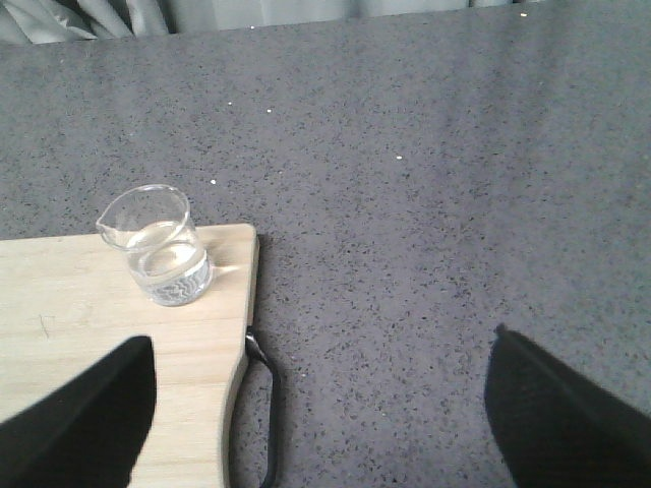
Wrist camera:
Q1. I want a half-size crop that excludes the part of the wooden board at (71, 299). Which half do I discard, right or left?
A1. left

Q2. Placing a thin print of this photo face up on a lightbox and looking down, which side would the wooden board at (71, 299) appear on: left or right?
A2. left

